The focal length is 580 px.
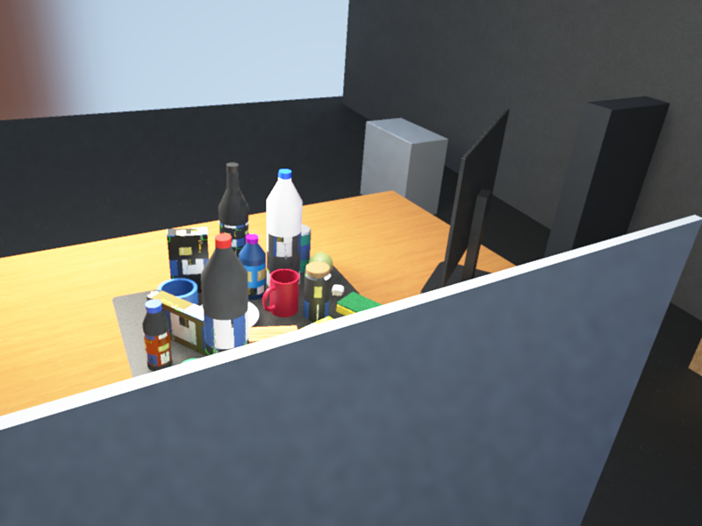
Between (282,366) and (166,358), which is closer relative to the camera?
(282,366)

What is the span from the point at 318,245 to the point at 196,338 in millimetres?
596

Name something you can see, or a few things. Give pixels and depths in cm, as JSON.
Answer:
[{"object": "bottle", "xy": [225, 299], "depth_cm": 108.6}, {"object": "jar", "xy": [317, 291], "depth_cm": 134.6}]

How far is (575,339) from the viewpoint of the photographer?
1.181m

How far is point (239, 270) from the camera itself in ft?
3.578

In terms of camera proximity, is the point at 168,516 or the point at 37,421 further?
the point at 168,516

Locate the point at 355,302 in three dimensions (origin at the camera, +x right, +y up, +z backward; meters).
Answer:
(0.012, -0.098, -1.429)

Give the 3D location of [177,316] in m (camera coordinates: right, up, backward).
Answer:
(-0.372, -0.114, -1.245)

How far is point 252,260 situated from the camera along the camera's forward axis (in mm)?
1404

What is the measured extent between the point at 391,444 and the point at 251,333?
438 mm

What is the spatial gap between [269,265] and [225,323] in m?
0.392

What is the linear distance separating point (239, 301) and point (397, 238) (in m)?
0.817

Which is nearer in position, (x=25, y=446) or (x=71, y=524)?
(x=25, y=446)

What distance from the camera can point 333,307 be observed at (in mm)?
1457

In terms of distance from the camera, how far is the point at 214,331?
112.4 cm

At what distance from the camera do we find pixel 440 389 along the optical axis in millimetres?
999

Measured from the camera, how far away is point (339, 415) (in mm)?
884

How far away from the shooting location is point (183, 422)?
2.377ft
